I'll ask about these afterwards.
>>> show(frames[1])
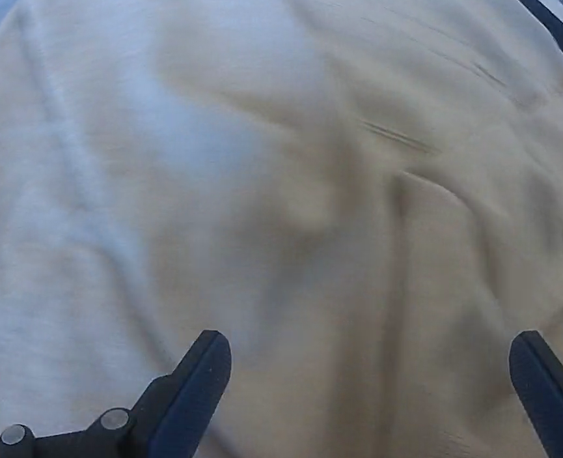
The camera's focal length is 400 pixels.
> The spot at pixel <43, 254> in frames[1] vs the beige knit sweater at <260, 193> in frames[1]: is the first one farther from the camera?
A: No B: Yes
A
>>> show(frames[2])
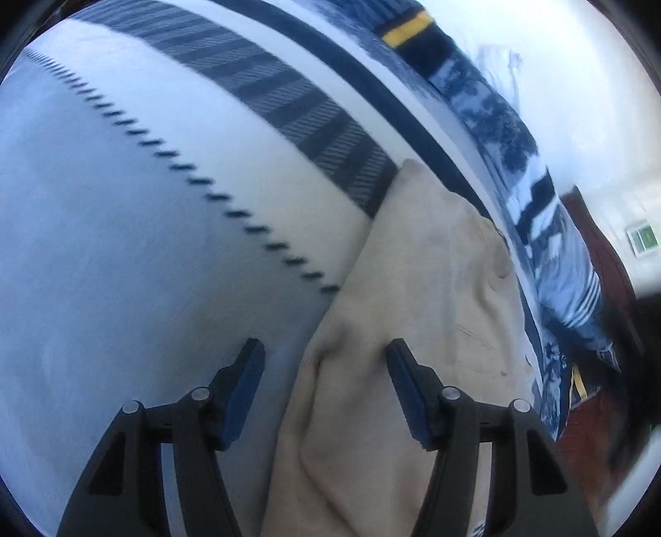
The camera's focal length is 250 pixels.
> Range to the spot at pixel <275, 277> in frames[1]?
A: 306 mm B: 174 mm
B
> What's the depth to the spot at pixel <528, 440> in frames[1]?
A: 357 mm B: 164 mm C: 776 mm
B
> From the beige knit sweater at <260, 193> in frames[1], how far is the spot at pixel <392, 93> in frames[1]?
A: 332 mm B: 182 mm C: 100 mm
C
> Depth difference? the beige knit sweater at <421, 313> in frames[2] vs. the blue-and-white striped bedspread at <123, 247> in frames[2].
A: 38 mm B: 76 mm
B
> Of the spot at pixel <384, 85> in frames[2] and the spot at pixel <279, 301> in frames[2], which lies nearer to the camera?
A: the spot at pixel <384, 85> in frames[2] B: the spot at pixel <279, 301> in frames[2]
B
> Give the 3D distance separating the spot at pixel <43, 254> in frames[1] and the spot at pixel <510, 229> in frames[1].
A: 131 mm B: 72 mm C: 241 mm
C
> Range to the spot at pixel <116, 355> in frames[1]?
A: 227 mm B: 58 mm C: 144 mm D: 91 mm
C
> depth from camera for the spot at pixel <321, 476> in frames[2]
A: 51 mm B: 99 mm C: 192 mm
B
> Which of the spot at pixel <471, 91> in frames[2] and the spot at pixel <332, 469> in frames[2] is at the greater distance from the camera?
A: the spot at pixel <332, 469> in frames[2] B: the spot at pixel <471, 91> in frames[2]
B
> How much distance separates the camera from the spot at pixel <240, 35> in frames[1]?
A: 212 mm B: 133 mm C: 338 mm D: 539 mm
A
